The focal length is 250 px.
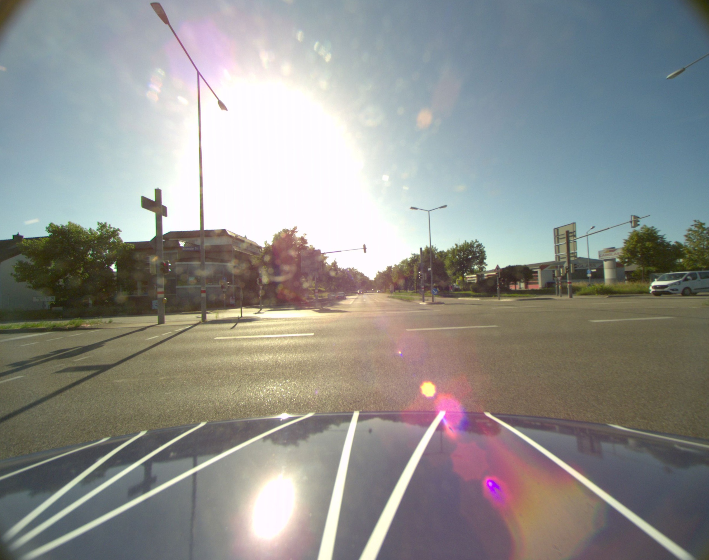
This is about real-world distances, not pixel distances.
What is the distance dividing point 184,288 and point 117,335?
1153 inches

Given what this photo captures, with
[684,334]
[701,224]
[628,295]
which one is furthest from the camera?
[701,224]

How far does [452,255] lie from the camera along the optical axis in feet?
176

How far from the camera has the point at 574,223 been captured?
22.9 m

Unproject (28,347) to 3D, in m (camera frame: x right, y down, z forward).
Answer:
(-10.32, 2.14, 8.15)

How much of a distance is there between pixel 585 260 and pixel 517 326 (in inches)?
2068

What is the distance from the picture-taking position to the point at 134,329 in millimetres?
10973

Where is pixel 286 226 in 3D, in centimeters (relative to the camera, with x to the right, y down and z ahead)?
(-1145, -897, 4307)

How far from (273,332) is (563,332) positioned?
31.6 ft

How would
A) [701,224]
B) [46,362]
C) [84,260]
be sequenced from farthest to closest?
[701,224] → [84,260] → [46,362]

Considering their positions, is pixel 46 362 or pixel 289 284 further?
pixel 289 284

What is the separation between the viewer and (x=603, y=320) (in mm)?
9331

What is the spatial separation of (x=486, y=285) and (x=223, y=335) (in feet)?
148

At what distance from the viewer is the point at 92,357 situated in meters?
6.69

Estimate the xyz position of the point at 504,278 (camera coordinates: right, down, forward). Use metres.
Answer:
(27.37, -0.29, 46.23)

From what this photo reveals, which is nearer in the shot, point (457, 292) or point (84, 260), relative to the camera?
point (84, 260)

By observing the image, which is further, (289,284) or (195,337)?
(289,284)

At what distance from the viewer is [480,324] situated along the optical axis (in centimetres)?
950

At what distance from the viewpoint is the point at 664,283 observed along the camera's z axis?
20508 mm

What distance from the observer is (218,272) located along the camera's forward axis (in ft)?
121

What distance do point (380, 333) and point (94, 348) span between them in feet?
28.3

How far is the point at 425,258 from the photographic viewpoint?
49.1 metres

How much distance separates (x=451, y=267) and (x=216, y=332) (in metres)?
48.9
